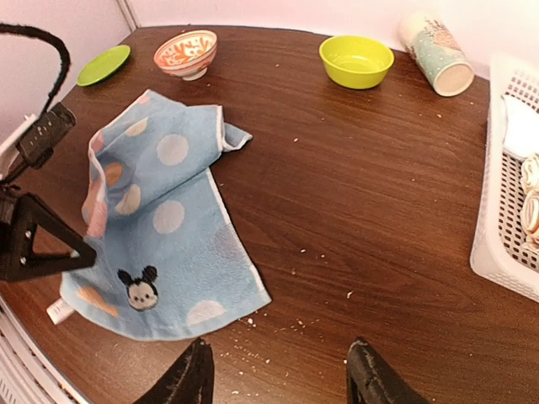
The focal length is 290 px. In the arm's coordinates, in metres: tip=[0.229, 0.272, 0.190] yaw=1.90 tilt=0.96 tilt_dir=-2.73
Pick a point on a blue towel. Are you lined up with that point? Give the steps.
Blue towel: pixel (173, 275)
Where the gripper would land if lowered straight down: (300, 353)
Offset right in the picture ~ -0.137 m
Offset up in the picture ~ 0.082 m
Picture right, in the arm's axes = (cos(yaw), sin(yaw)) = (cos(1.90), sin(1.90)) = (-0.323, 0.946)
Picture up, in the arm's axes = (-sin(yaw), cos(yaw)) = (-0.946, -0.323)
Move = offset right * picture right + offset up * picture up = -0.137 * (-0.323, 0.946) + 0.082 * (-0.946, -0.323) = (-0.033, -0.156) m
Goal = tip + move = (0.229, 0.272) + (-0.033, -0.156) = (0.196, 0.116) m
Distance to move = sqrt((-0.033)**2 + (-0.156)**2) = 0.159 m
Lined up (within 0.02 m)? 0.159 >= 0.02, so no
